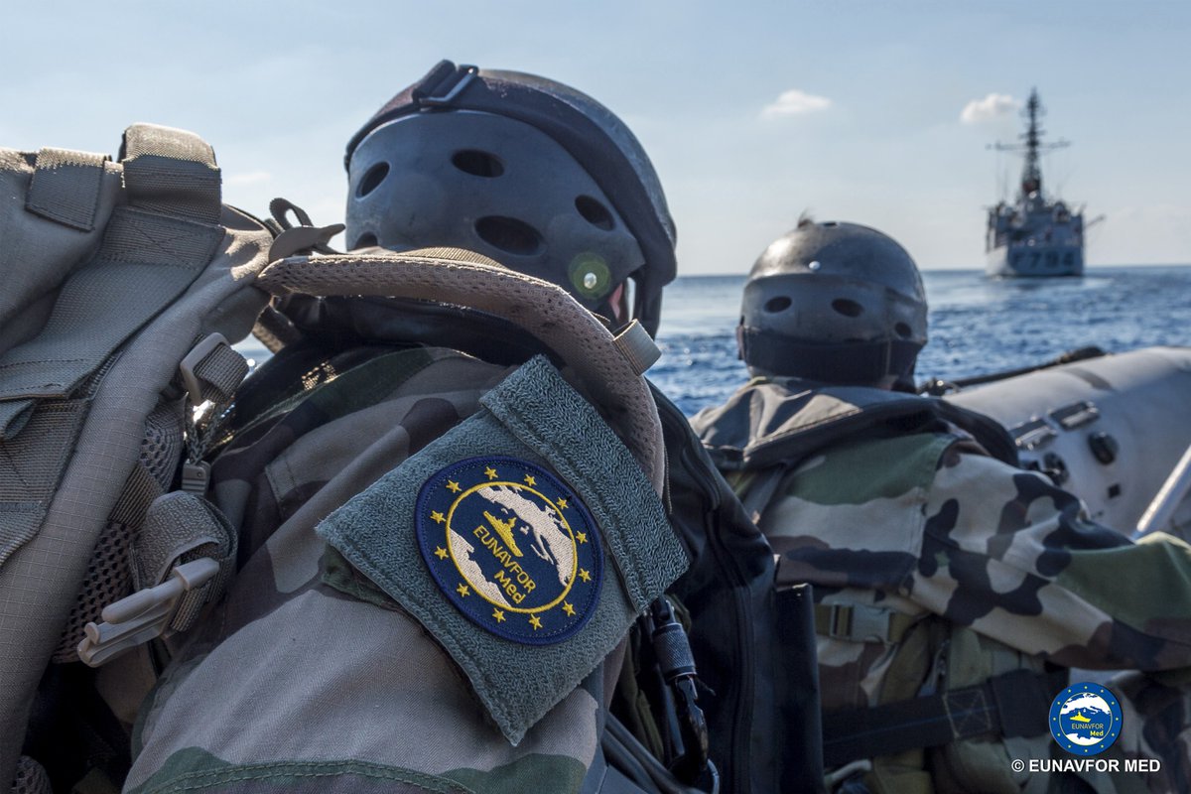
The velcro patch backing at (532,511) lies at a distance from the nylon webbing strap at (942,717) of about 872mm.
Side to side, the width of the velcro patch backing is about 163mm.
The nylon webbing strap at (942,717) appears at a camera distance of 1569mm.
The true length of the plastic buckle at (142,613), not its pixel size, is 85mm.
Seen from the camera, the plastic buckle at (142,613) lies at a depth of 795mm.
